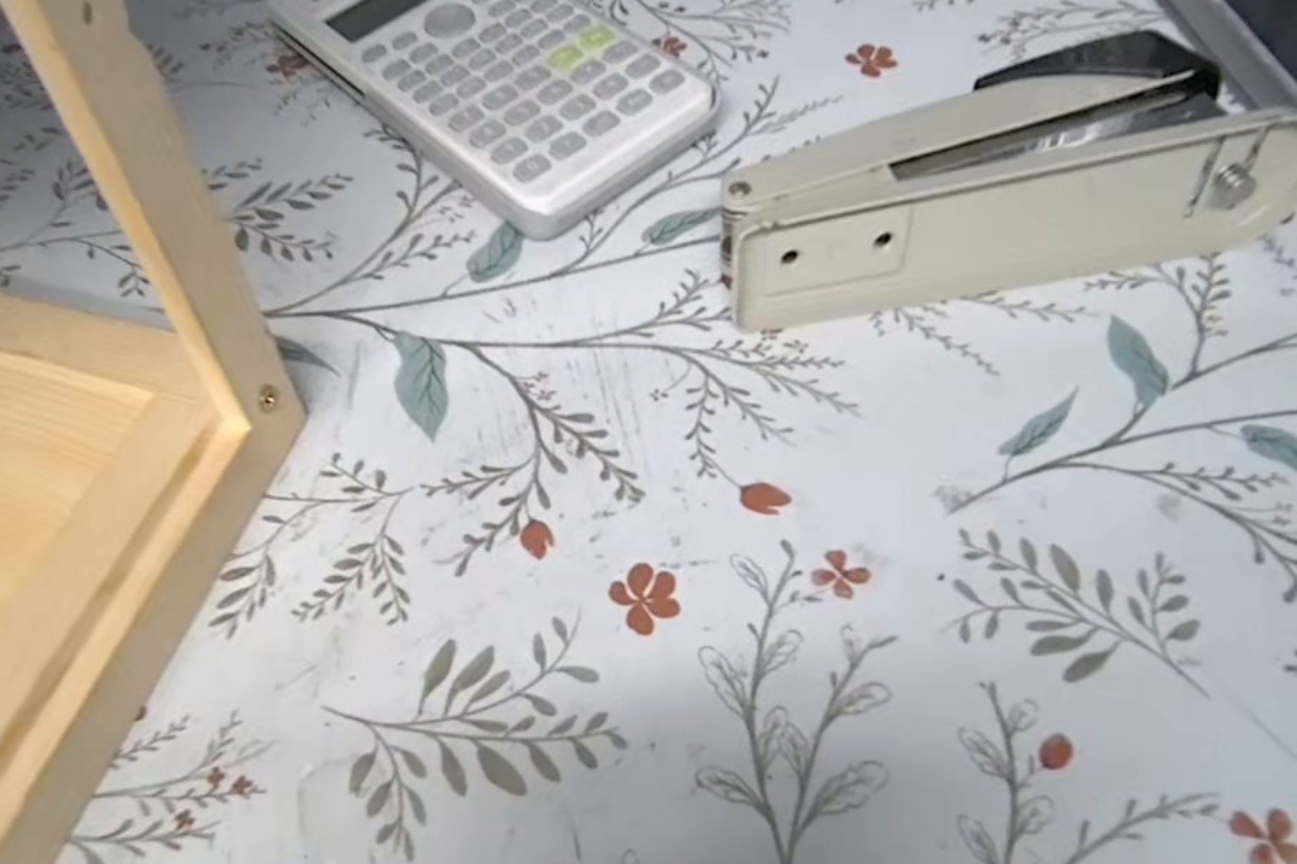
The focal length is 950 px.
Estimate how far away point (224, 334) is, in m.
0.225
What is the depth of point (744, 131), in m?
0.320
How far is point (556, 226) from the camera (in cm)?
29.5
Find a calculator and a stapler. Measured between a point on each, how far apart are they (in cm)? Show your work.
Calculator: at (494, 71), depth ≈ 32.5 cm
Stapler: at (1090, 166), depth ≈ 25.6 cm
Offset across the image ≈ 17.3 cm
Depth offset = 32.5 − 25.6 = 6.9 cm
Total distance = √(offset across the image² + depth offset²) = √(17.3² + 6.9²) = 18.6 cm
